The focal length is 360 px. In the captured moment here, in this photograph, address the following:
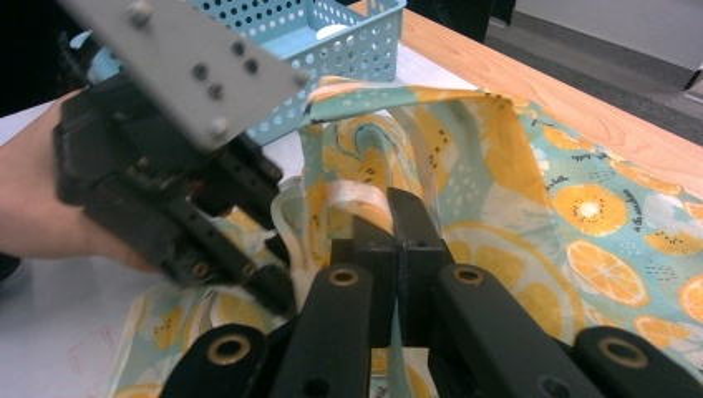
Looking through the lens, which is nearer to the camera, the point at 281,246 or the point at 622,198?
the point at 281,246

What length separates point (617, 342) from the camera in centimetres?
5.6

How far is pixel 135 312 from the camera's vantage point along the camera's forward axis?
0.830 feet

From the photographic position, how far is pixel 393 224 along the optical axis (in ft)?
0.291

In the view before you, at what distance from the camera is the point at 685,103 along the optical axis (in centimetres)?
123.7

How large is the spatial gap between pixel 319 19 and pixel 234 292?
39.0 cm

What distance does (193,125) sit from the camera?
0.106m

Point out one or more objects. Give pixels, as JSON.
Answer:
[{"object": "bag", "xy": [531, 166]}]

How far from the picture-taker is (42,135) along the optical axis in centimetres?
15.9

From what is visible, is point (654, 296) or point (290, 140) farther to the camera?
point (290, 140)

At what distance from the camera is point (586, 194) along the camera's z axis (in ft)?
0.896

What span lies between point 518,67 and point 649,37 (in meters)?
1.295

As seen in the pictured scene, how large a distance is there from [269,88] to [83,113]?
70mm

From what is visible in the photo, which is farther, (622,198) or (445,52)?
(445,52)

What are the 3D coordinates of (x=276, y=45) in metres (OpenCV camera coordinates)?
(-0.100, -0.205, 0.482)

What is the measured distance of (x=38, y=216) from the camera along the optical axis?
0.164 meters

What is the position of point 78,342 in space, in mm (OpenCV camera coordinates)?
(-189, 100, 248)

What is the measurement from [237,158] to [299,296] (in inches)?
3.06
